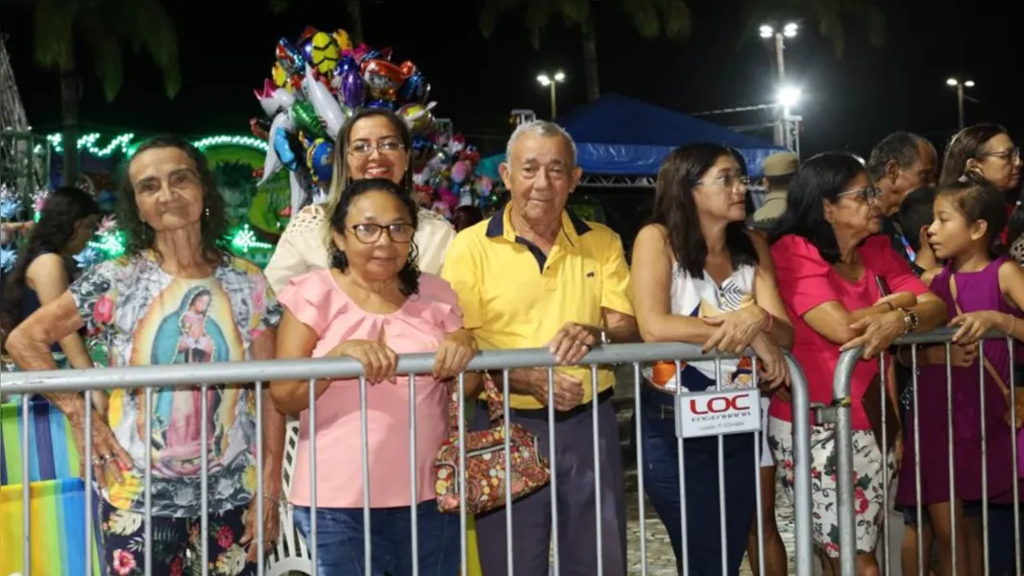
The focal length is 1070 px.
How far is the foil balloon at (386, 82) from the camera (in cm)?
530.5
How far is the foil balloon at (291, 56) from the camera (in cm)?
558.2
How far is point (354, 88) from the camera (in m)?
5.184
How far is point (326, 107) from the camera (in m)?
5.086
